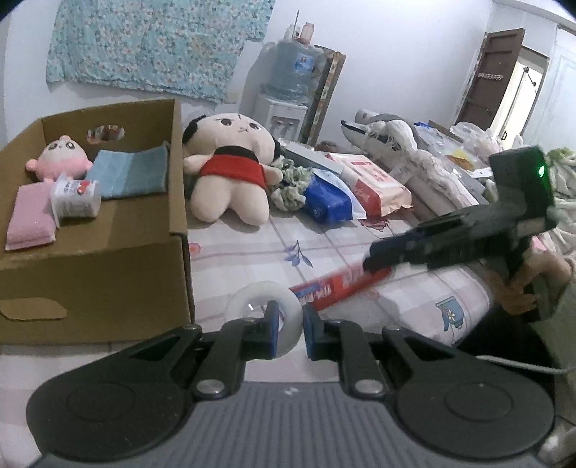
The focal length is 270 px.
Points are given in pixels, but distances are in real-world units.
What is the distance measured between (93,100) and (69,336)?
1.729m

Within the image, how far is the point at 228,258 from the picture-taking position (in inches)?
11.98

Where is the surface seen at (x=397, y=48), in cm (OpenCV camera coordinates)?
(88.1, -160.0, 163.4)

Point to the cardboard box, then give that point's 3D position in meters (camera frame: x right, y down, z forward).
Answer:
(97,274), at (-0.122, 0.020, 0.137)

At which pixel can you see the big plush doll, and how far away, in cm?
[230,169], 33.6 cm

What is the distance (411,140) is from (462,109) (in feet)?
8.615

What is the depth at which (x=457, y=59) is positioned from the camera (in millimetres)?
1832

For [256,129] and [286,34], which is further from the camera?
[286,34]

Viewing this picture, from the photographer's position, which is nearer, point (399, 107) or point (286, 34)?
point (286, 34)

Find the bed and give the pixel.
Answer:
[252, 248]

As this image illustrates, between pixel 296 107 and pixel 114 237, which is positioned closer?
pixel 114 237

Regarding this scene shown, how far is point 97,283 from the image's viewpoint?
14.1 cm

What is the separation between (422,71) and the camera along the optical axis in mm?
1844

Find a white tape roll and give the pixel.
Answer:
(265, 306)

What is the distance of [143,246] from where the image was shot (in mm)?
139

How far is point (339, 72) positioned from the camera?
1.593 m

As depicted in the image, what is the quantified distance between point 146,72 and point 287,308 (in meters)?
1.753

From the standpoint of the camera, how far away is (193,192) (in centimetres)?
32.5

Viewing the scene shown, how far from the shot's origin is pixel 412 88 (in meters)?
1.950

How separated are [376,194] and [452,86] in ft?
8.887

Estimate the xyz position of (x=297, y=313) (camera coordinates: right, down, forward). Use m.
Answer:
(0.003, 0.033, 0.121)
